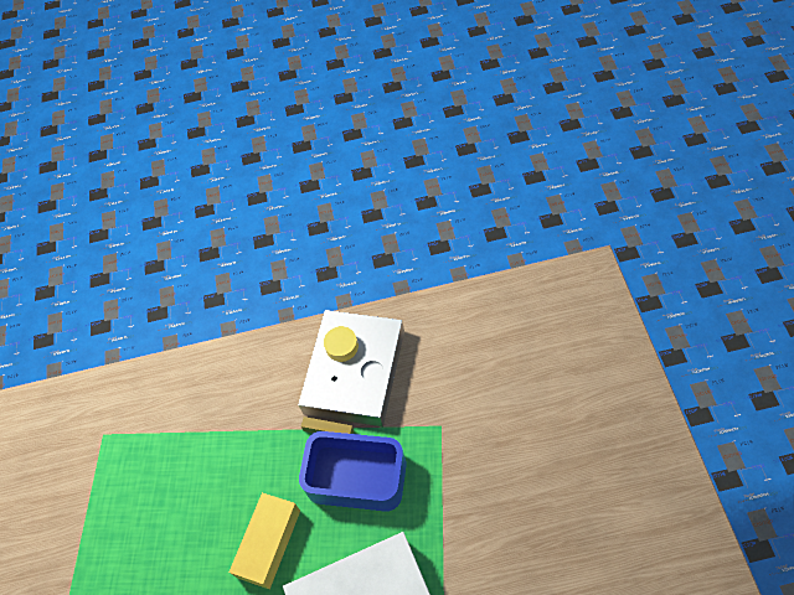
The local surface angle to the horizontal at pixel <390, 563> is 0 degrees.
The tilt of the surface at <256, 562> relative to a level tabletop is 0 degrees.
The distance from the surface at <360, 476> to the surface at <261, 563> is 0.164 m.
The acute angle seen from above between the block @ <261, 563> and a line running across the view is 71 degrees.
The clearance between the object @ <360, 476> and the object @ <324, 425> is 0.008 m.
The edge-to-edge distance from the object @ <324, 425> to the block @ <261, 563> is 0.103 m.
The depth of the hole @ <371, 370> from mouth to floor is 0.006 m.
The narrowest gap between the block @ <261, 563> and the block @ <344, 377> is 0.126 m.
